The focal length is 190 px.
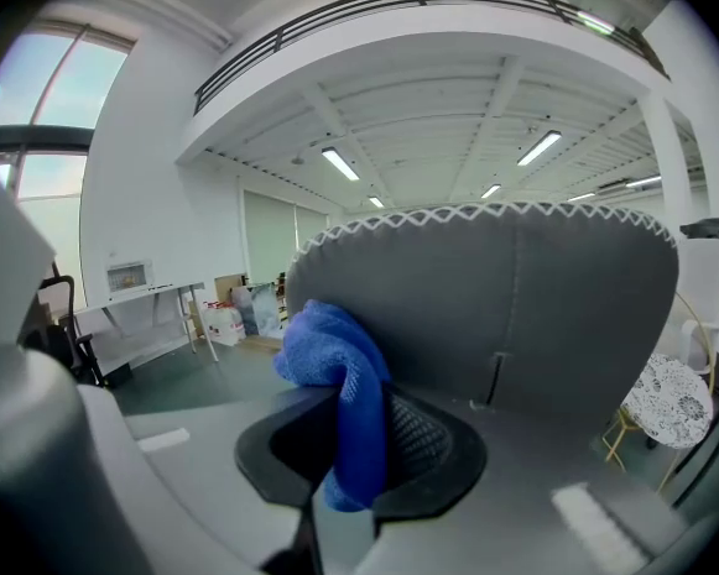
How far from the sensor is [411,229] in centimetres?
8.8

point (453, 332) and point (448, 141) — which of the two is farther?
point (448, 141)

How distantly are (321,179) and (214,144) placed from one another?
7.674ft

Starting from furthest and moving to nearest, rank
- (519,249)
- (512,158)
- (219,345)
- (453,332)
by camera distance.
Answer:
(512,158) → (219,345) → (453,332) → (519,249)

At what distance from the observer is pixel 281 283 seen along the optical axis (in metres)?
3.820

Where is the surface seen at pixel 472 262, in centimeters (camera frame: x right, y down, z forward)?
(5.3, -1.2, 8.0)

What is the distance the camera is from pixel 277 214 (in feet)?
12.464

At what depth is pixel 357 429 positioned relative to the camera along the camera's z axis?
8.0 cm

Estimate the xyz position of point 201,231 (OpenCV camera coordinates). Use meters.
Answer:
(-2.282, -0.809, 2.199)

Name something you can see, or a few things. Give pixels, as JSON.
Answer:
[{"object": "cloth", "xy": [342, 385]}]

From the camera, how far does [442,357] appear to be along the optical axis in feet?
0.331

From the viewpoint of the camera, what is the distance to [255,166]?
2.801 metres

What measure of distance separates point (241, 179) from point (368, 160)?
2244 millimetres

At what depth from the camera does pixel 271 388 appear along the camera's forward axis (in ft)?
3.750

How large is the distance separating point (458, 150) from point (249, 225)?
398.0cm

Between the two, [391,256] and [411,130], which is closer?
[391,256]

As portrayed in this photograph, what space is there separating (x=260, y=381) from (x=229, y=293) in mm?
2028

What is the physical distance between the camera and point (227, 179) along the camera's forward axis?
247.0 centimetres
